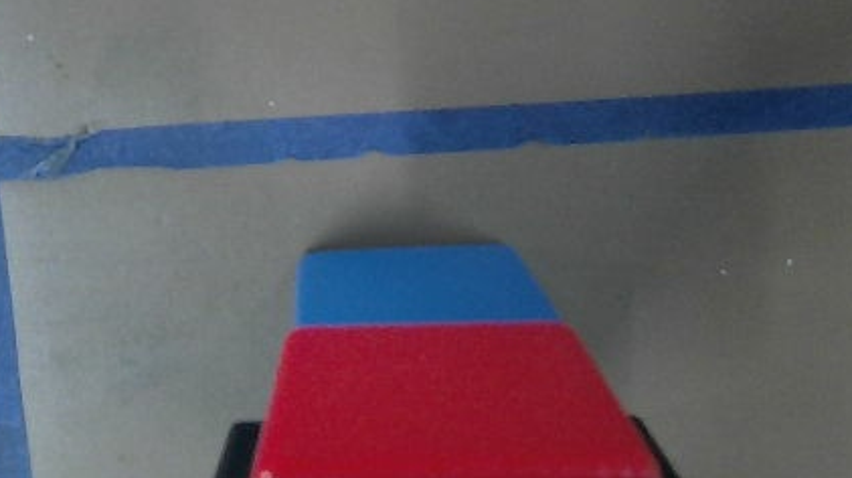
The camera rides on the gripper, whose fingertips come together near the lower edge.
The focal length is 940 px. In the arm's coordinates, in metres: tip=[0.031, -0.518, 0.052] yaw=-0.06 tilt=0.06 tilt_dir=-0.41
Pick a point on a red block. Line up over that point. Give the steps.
Red block: at (448, 468)
Going straight down, the gripper lands at: (403, 347)
Gap right in the image ≈ -0.002 m
Gap up in the image ≈ 0.022 m (measured parallel to the ground, though from here the point appears below the landing spot)
Image right, in the arm's axes = (cos(yaw), sin(yaw)) = (cos(-0.06), sin(-0.06)) = (0.998, -0.060)
Image up, in the arm's axes = (-sin(yaw), cos(yaw)) = (0.060, 0.998)
Move = gap right * image right + gap up * image up = -0.002 * (0.998, -0.060) + 0.022 * (0.060, 0.998) = (-0.001, 0.022) m
Goal = tip + move = (0.031, -0.518) + (-0.001, 0.022) = (0.030, -0.496) m
Length of the move = sqrt((-0.001)^2 + 0.022^2) = 0.022 m
Lined up already (within 0.02 m)? 0.022 >= 0.02, so no
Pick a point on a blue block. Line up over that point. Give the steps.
Blue block: at (456, 282)
Going straight down, the gripper lands at: (403, 347)
Gap right in the image ≈ 0.010 m
Gap up in the image ≈ 0.023 m
Image right, in the arm's axes = (cos(yaw), sin(yaw)) = (cos(-0.06), sin(-0.06)) = (0.998, -0.060)
Image up, in the arm's axes = (-sin(yaw), cos(yaw)) = (0.060, 0.998)
Move = gap right * image right + gap up * image up = 0.010 * (0.998, -0.060) + 0.023 * (0.060, 0.998) = (0.011, 0.022) m
Goal = tip + move = (0.031, -0.518) + (0.011, 0.022) = (0.042, -0.496) m
Length of the move = sqrt(0.011^2 + 0.022^2) = 0.025 m
Lined up already (within 0.02 m)? 0.025 >= 0.02, so no
